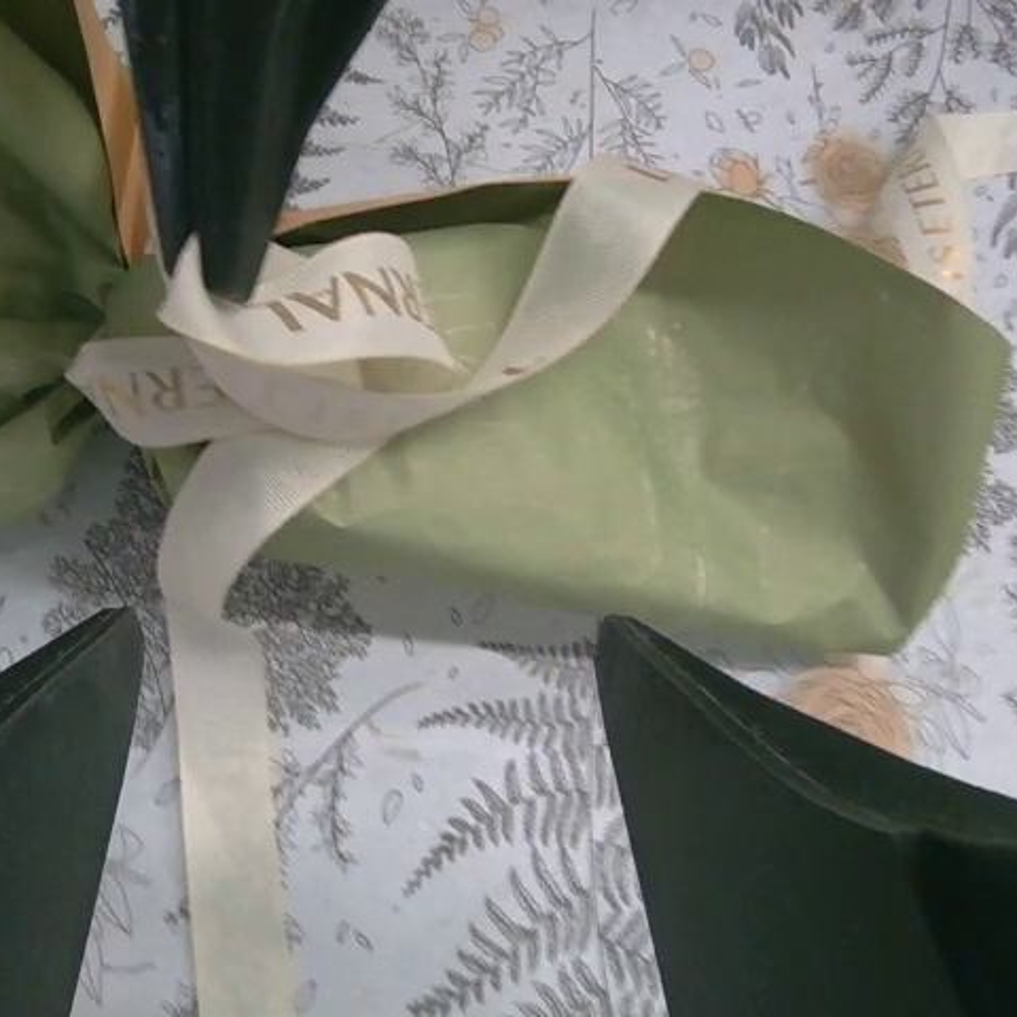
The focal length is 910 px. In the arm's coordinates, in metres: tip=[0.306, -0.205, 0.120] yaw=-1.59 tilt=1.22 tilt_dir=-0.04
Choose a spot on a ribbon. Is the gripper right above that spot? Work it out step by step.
Ribbon: pixel (299, 418)
Spot straight below the gripper: (364, 718)
Offset right in the picture ≈ -0.014 m
Offset up in the picture ≈ 0.045 m
Picture right, in the arm's axes = (cos(yaw), sin(yaw)) = (cos(-1.59), sin(-1.59)) = (-0.019, -1.000)
Picture up, in the arm's axes = (-sin(yaw), cos(yaw)) = (1.000, -0.019)
Move = offset right × picture right + offset up × picture up = -0.014 × (-0.019, -1.000) + 0.045 × (1.000, -0.019) = (0.045, 0.013) m
Goal = tip + move = (0.306, -0.205) + (0.045, 0.013) = (0.351, -0.192) m
Distance to move = √(0.045² + 0.013²) = 0.047 m
Lined up (within 0.02 m)? 0.047 ≥ 0.02, so no
